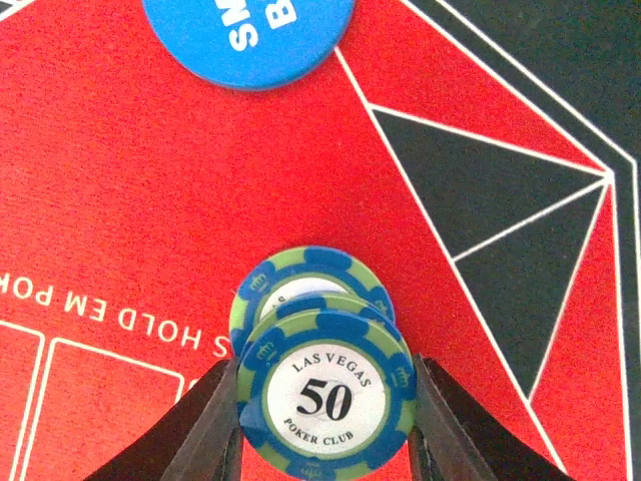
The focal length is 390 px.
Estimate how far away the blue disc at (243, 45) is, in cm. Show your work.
Actual size ≈ 3.9 cm
Edge pixels: (163, 45), (336, 45)
Size in pixels = 336 − 163 = 173 px
Depth = focal length × actual size ÷ size in pixels = 390 × 3.9 ÷ 173 = 8.8 cm
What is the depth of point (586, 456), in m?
0.098
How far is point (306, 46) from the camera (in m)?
0.087
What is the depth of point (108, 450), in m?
0.102
